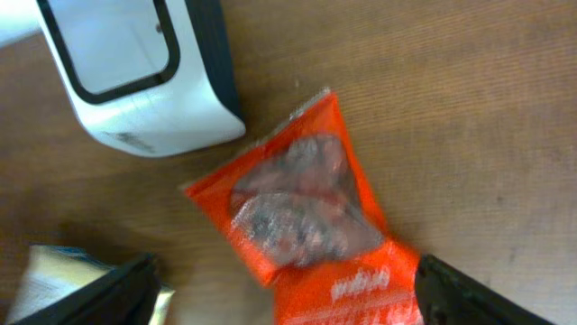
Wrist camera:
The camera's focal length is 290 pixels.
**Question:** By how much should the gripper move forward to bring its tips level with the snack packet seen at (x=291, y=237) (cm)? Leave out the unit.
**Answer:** 6.5

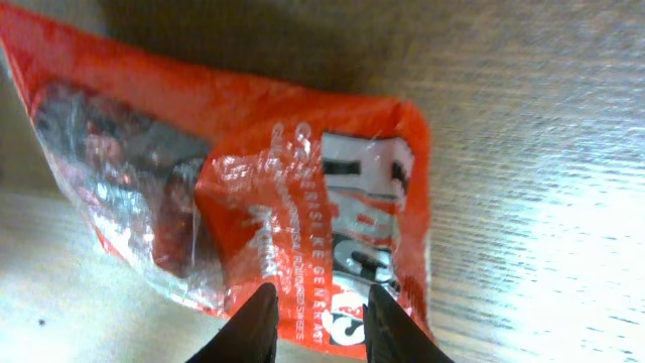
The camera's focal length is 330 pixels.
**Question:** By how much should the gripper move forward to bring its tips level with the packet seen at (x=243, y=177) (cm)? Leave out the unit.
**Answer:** 1.3

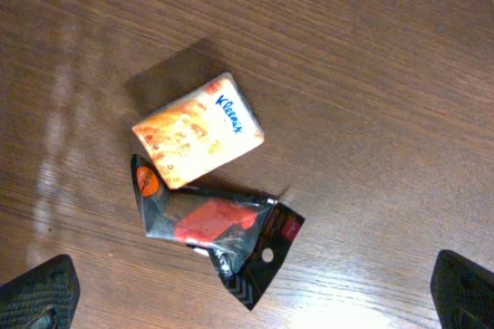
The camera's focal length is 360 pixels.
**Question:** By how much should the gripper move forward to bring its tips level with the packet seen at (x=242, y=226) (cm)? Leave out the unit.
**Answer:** 14.5

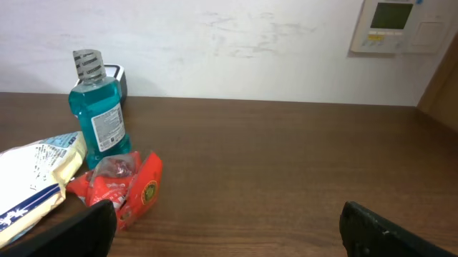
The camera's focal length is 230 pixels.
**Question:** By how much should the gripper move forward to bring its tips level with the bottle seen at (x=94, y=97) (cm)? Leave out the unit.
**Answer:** 21.6

